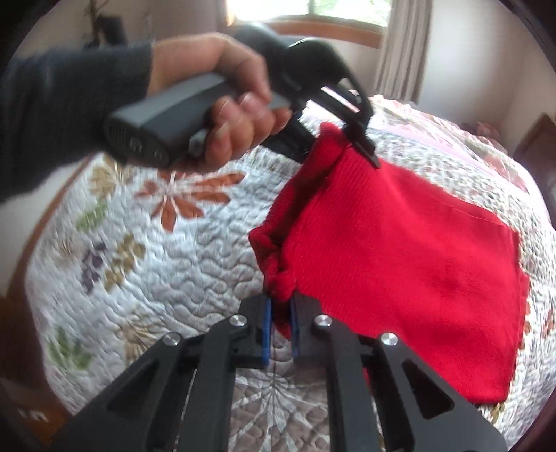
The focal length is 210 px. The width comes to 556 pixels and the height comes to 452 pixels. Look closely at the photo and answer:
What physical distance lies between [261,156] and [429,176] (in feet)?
0.75

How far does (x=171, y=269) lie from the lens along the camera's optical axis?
203mm

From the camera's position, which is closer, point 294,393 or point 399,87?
point 294,393

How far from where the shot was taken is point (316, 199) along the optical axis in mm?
135

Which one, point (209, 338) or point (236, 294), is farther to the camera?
point (236, 294)

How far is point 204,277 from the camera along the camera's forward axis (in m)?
0.20

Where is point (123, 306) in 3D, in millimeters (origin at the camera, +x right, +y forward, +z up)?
(-173, 179, -86)

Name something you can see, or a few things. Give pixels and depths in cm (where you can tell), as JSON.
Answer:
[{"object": "small red ribbed-knit garment", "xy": [400, 250], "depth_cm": 13.9}, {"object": "dark sleeve", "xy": [63, 115]}]

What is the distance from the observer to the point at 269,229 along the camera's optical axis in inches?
5.38

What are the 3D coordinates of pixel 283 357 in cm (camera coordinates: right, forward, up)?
(0.3, 15.7, -10.9)

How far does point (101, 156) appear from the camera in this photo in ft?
1.04

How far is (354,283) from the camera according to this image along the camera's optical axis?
0.12 meters

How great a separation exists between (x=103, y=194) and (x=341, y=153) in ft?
1.18

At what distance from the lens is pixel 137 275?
19.7cm

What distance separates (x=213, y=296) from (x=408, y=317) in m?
0.17

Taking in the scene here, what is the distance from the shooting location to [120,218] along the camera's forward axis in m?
0.24

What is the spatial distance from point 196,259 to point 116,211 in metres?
0.16

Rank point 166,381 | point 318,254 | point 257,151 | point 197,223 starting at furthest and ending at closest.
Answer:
point 257,151, point 197,223, point 318,254, point 166,381
